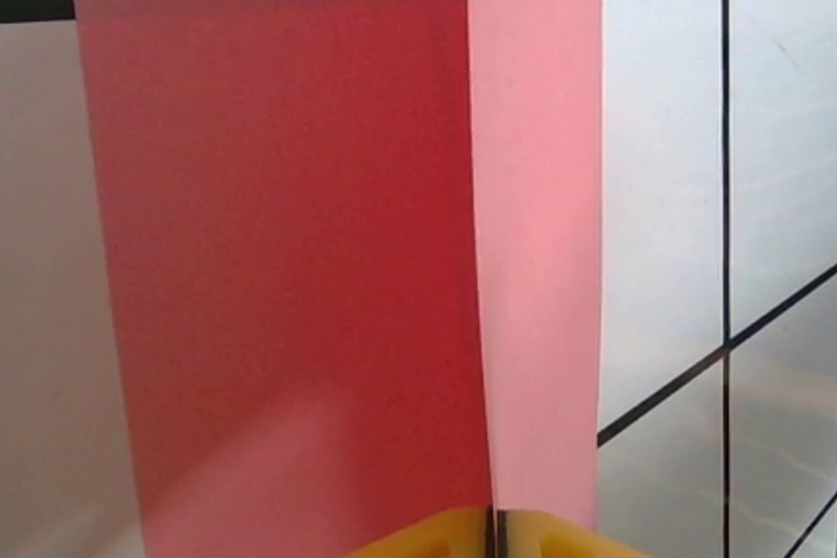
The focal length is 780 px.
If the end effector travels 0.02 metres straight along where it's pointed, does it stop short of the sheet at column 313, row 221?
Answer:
Yes
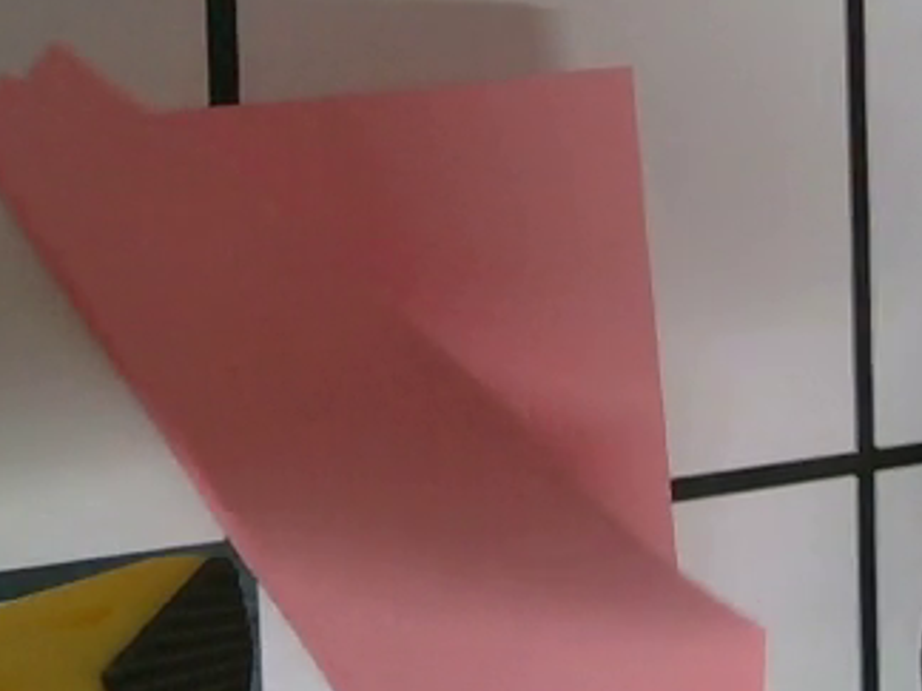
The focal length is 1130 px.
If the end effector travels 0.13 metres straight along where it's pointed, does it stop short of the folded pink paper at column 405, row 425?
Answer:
No
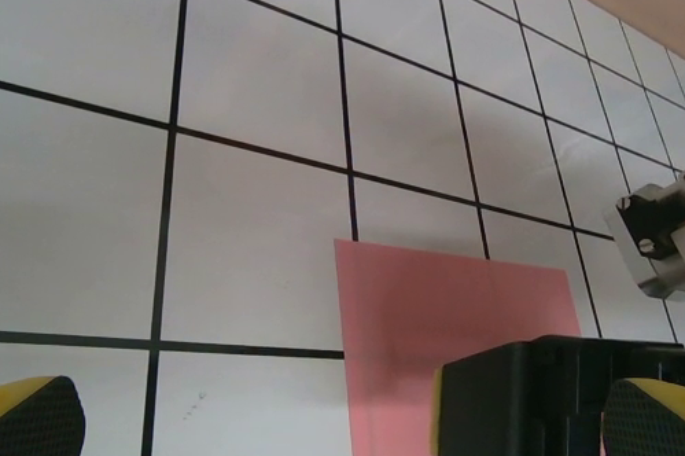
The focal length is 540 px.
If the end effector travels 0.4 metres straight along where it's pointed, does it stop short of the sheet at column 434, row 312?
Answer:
No
